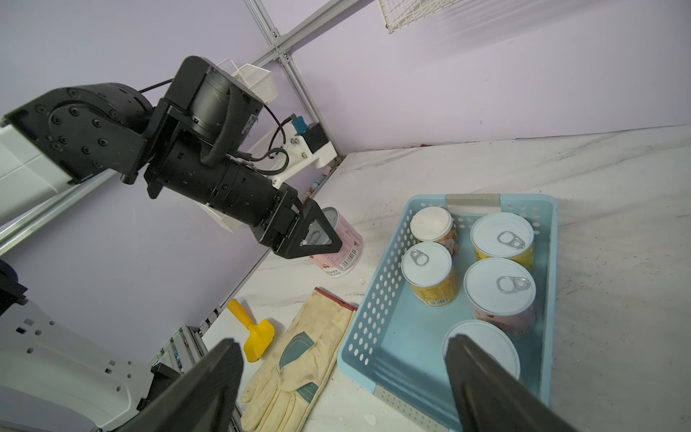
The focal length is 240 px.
Which of the basket at pixel (359, 329) and point (544, 123) is at the front, depth-wise?
the basket at pixel (359, 329)
Which of point (207, 342) and point (525, 47) is at the front, depth-wise?
point (525, 47)
Which of point (170, 391) and point (536, 160) is at the front, depth-wise?
point (170, 391)
Which of point (423, 88) and point (115, 148) is at the front, depth-wise?
point (115, 148)
If you measured straight from the basket at pixel (359, 329) to point (170, 391) with a ruler, what would you get? (Unit: mm)
308 millimetres
